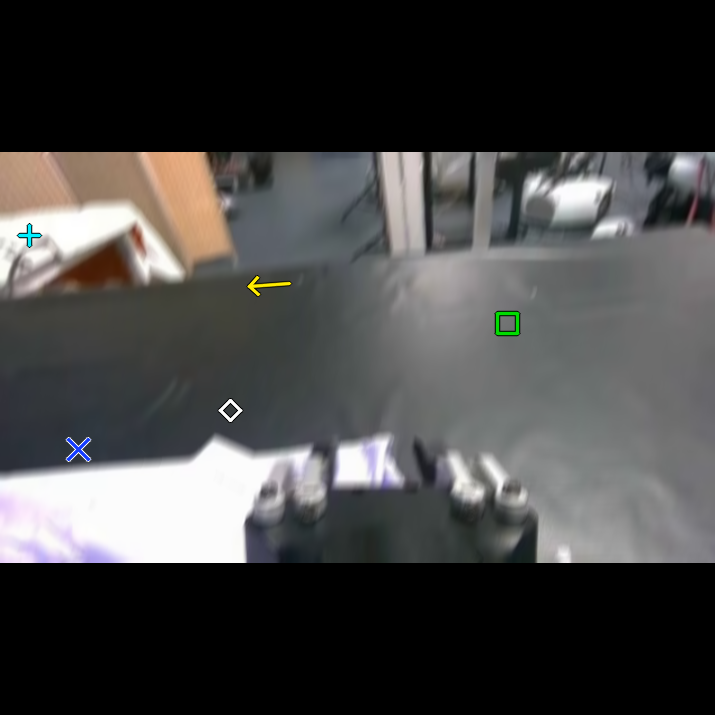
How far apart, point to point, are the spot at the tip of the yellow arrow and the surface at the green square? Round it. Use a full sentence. The actual distance between the spot at the tip of the yellow arrow and the surface at the green square is close to 34 centimetres.
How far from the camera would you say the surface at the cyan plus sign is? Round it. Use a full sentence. The distance from the camera to the surface at the cyan plus sign is 89 centimetres.
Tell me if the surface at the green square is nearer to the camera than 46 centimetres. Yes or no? yes
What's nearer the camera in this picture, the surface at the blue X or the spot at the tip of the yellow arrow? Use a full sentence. Checking the surface at the blue X against the spot at the tip of the yellow arrow, the one with less depth is the surface at the blue X.
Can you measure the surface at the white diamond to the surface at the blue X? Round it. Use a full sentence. Taking depth into account, the surface at the white diamond and the surface at the blue X are 13 centimetres apart.
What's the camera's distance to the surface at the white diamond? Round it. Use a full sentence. From the viewpoint of this photo, the surface at the white diamond is 32 centimetres away.
